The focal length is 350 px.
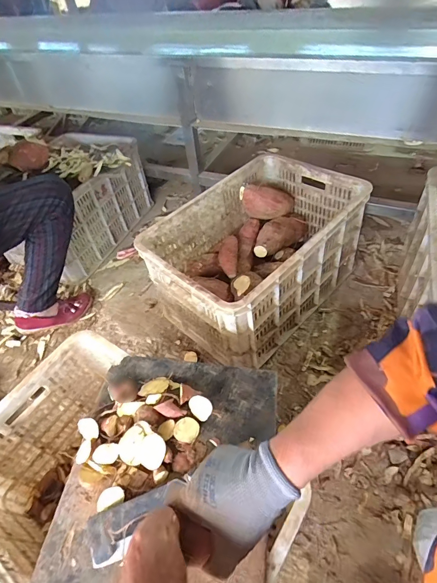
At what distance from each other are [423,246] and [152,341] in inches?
28.73

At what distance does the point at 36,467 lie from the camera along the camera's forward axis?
29.40 inches

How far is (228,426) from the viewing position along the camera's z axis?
54.9cm

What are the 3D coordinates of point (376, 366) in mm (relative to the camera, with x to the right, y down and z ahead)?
(153, 72, 335)

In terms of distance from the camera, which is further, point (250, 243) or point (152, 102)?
point (152, 102)

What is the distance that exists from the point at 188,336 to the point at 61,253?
1.375ft

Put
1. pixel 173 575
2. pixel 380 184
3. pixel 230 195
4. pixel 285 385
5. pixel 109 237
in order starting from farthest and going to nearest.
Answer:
pixel 380 184 → pixel 109 237 → pixel 230 195 → pixel 285 385 → pixel 173 575

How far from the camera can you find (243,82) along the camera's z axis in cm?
97.0

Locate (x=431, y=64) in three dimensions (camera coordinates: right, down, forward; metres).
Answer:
(0.471, -0.503, 0.764)

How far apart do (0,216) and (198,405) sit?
0.64 m

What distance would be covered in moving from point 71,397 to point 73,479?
0.943 feet

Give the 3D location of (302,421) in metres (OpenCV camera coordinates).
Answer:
(0.083, 0.130, 0.344)

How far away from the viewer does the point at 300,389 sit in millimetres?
844

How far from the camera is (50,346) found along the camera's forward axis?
3.353 ft

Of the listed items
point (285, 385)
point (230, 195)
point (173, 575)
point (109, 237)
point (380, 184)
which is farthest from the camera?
point (380, 184)

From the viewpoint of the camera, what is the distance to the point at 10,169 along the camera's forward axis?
1.12m

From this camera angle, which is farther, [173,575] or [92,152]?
[92,152]

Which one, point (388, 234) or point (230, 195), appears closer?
point (230, 195)

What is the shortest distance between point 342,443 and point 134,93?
133.4cm

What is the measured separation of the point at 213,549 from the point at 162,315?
726 millimetres

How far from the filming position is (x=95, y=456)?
0.51 meters

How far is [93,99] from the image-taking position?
53.75 inches

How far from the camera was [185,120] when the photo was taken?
1193 mm
